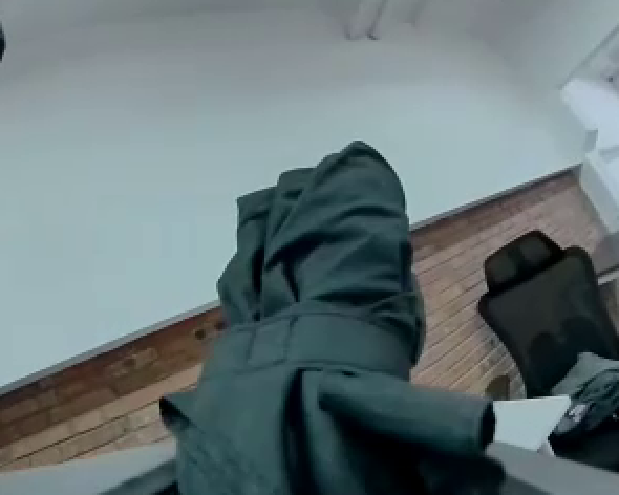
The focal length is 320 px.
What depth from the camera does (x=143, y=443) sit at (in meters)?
0.807

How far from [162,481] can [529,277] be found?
145.3 cm

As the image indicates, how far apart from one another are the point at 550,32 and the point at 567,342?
9.170 ft

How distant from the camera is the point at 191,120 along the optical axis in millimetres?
1212

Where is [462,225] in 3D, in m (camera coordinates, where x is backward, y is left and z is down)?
(-1.545, -0.798, -0.122)

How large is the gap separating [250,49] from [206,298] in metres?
1.328

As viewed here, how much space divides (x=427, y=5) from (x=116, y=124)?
2.444 metres

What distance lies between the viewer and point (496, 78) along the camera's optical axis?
2.262 metres

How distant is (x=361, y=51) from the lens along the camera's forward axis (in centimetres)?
179.0

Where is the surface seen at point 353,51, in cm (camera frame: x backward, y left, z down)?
(-176.4, -25.4, -120.3)

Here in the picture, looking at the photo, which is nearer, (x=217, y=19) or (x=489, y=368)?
(x=489, y=368)

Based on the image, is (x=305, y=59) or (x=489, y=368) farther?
(x=305, y=59)

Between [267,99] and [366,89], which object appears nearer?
[267,99]

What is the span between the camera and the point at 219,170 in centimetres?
114.1

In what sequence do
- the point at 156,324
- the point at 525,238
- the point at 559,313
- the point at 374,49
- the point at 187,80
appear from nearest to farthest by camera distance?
1. the point at 156,324
2. the point at 559,313
3. the point at 525,238
4. the point at 187,80
5. the point at 374,49

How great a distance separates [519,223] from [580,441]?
1.334 meters

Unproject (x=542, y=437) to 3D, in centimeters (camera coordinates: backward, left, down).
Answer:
(-49.6, -48.3, 39.4)

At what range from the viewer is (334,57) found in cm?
167.3

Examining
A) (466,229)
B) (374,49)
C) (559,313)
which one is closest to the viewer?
(559,313)

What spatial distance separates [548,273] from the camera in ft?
3.589

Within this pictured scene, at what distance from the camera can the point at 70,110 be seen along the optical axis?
108.7 cm

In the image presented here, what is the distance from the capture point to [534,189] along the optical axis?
1.922 m

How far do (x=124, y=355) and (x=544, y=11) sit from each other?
3797mm
